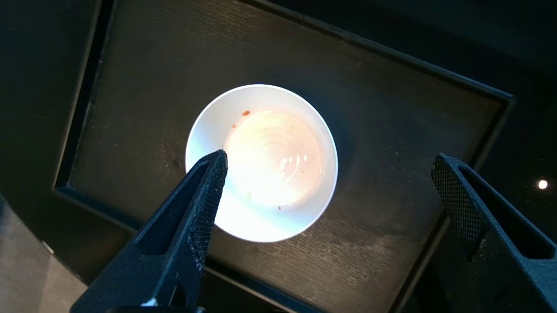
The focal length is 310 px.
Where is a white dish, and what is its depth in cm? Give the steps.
Position in the image: (258, 122)
Endpoints: (227, 91), (301, 231)
Span in the image = √((301 - 227)² + (231 - 91)²) = 158 px
Real span ≈ 13.0 cm
Distance = focal length × real span / span in the image = 310 × 13.0 / 158 = 25.5 cm
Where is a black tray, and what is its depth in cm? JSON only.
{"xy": [179, 50], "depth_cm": 28.9}
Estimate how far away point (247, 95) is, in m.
0.257
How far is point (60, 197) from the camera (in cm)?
33.7
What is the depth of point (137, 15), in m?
0.294
